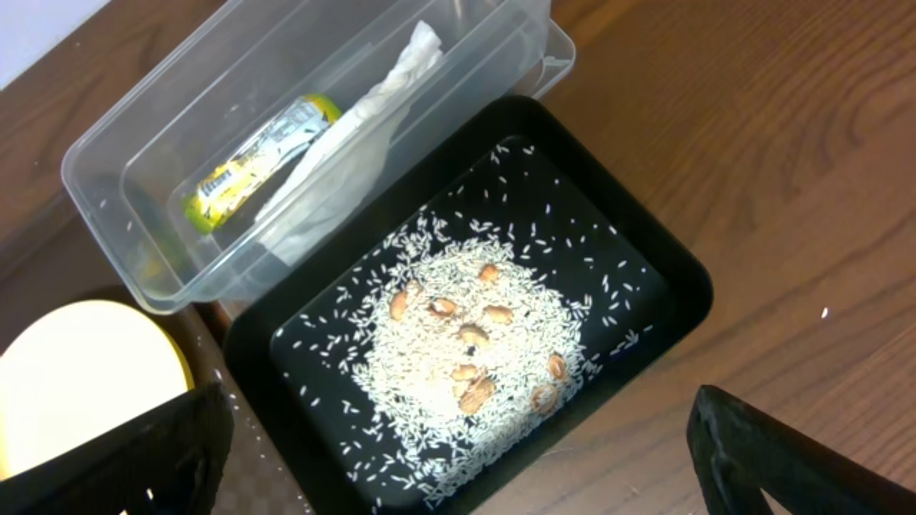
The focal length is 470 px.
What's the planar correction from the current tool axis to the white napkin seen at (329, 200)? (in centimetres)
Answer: left by 8.3 centimetres; down by 2.3 centimetres
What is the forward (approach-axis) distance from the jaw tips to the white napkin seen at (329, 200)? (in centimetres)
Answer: 22.0 centimetres
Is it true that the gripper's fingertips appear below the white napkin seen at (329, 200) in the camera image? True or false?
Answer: true
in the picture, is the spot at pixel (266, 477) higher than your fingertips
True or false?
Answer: false
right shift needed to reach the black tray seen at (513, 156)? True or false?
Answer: true
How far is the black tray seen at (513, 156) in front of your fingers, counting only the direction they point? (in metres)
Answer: 0.264 metres
